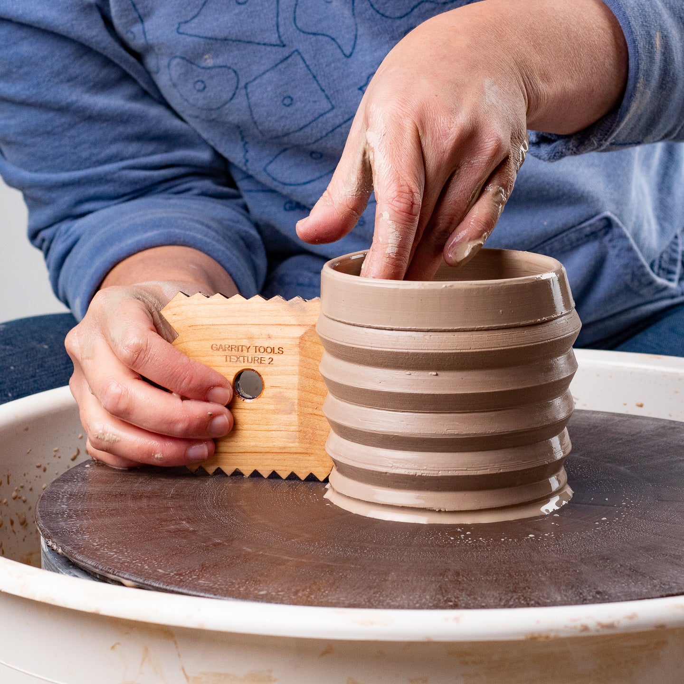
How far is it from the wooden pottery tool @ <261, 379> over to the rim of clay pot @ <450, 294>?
about 138mm

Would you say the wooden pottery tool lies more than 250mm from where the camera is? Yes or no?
yes

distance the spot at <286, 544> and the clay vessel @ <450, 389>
about 91mm

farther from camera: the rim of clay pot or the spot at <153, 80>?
the spot at <153, 80>

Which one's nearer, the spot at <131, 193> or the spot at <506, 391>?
the spot at <506, 391>

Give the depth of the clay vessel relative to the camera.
about 486mm

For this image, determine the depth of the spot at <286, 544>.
about 484mm

